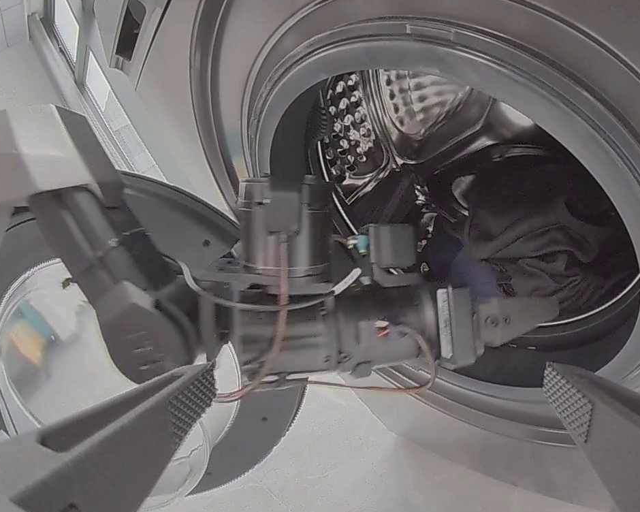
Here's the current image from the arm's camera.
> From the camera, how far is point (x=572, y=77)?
3.8 in
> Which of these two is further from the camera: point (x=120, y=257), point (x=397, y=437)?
point (x=397, y=437)
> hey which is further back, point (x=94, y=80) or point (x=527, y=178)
point (x=94, y=80)
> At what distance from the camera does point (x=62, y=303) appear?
13.2 in
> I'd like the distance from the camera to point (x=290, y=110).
8.8 in
